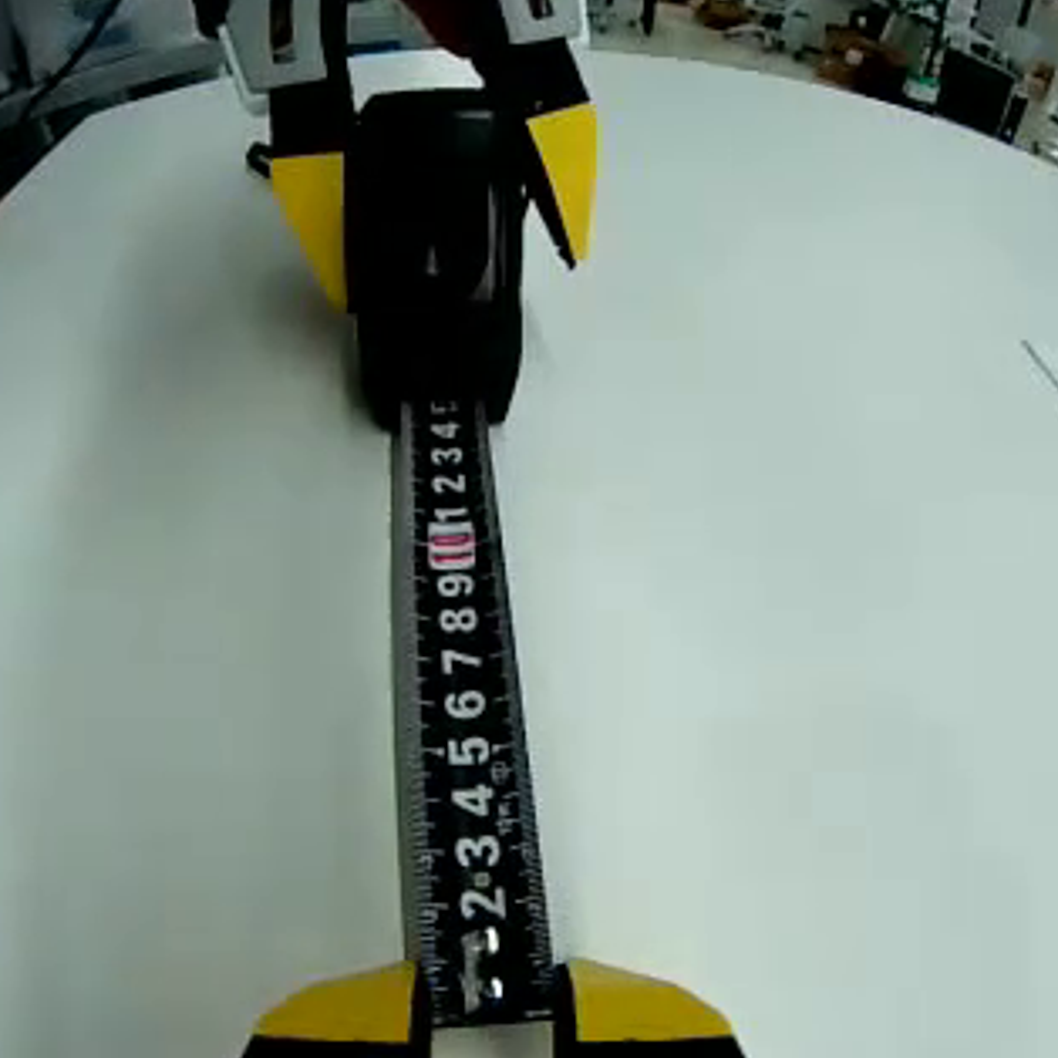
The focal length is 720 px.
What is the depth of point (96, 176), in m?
0.333
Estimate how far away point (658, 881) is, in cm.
13.7
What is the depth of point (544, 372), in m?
0.215
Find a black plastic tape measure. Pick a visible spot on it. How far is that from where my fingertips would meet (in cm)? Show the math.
Where the fingertips would meet: at (524, 958), depth ≈ 12.5 cm
Black plastic tape measure: at (483, 955), depth ≈ 11.6 cm
Ahead = object depth - fingertip depth = 11.6 - 12.5 = -0.9 cm
Right of the fingertips ≈ -0.7 cm
Down from the fingertips ≈ -0.5 cm
Distance = sqrt(ahead^2 + right^2 + down^2) = sqrt((-0.9)^2 + (-0.7)^2 + (-0.5)^2) = 1.2 cm
